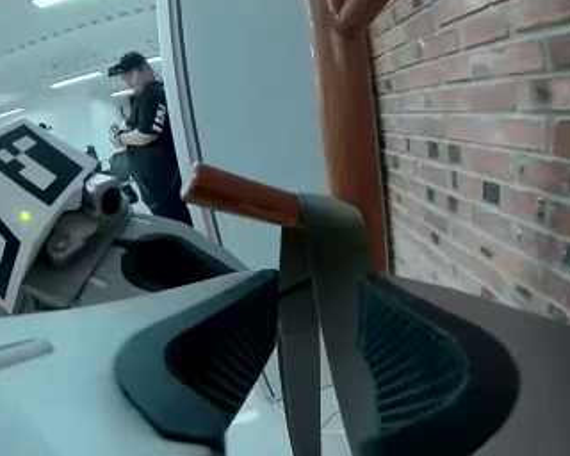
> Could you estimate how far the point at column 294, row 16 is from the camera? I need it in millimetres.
567 mm
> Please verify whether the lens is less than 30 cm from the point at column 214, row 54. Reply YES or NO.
NO
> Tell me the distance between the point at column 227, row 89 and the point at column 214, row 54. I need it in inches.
4.0 in
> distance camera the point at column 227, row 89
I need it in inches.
25.0 in
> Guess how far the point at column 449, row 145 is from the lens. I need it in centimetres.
48.5 cm
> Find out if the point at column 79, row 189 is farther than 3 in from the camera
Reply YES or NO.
YES
